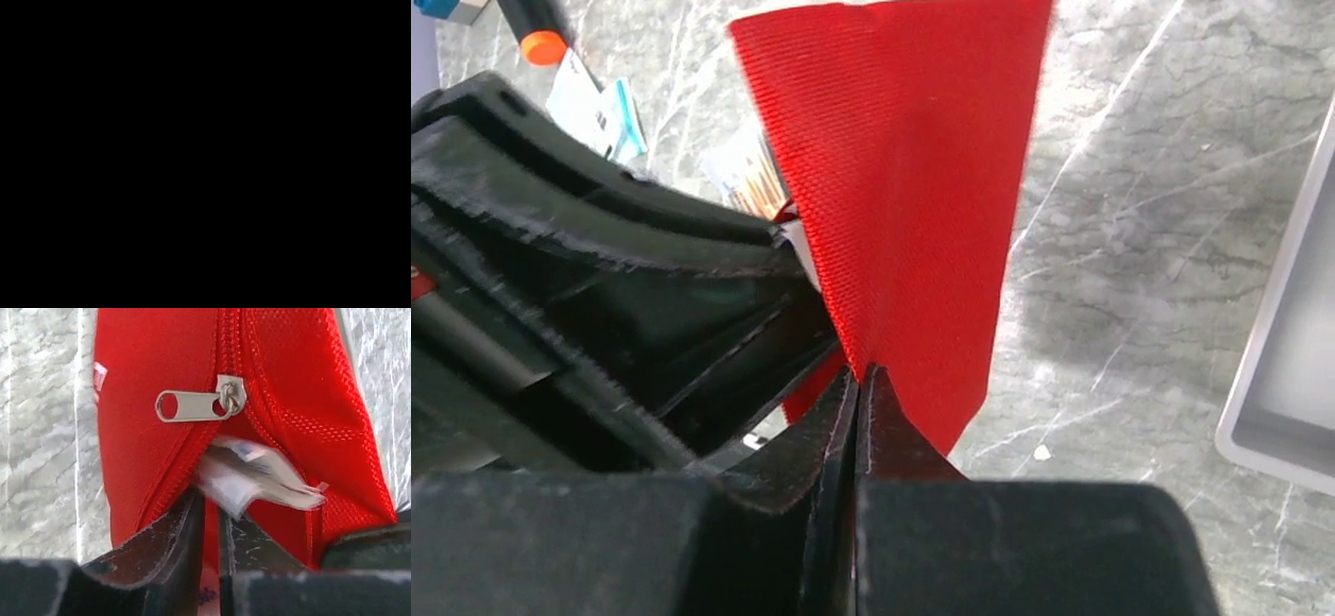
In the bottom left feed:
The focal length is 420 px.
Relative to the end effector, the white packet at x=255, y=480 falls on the right.
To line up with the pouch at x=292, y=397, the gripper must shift right.
